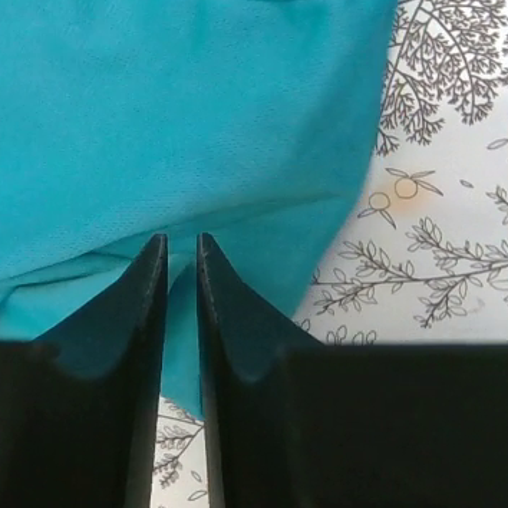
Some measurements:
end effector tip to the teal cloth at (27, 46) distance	11 centimeters
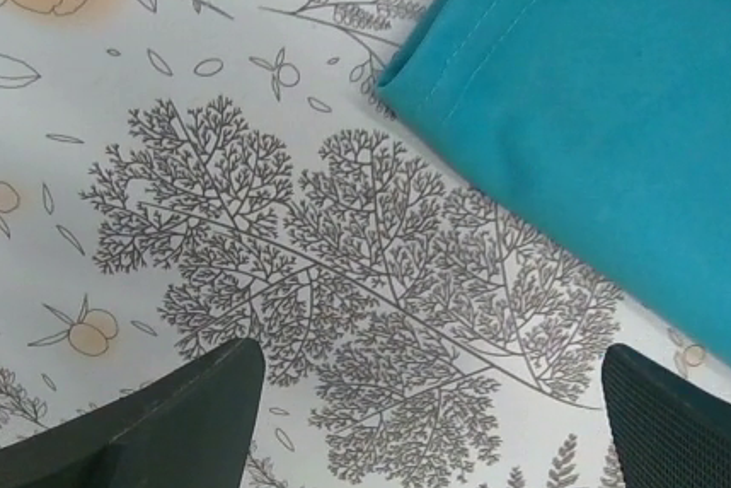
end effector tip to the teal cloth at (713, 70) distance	11 centimeters
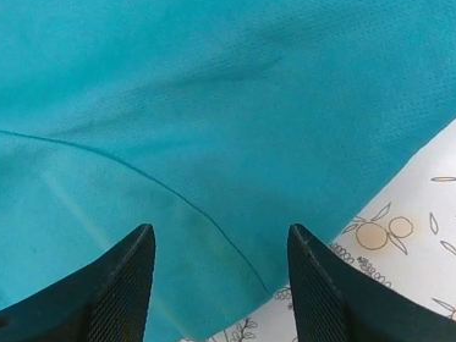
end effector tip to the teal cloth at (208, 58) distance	7 centimeters
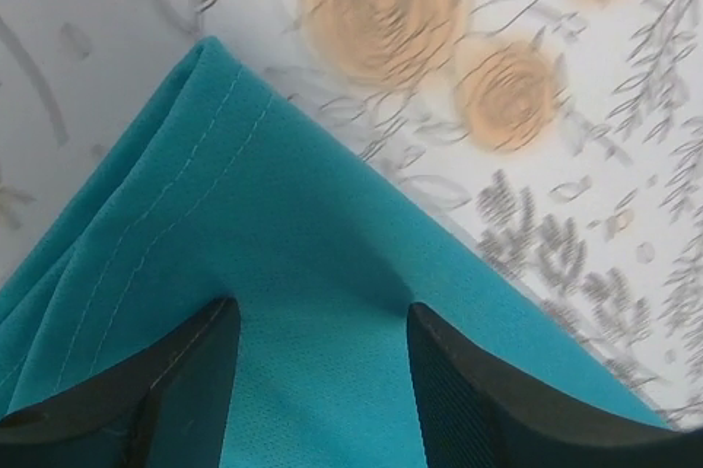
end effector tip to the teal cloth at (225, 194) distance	4 centimeters
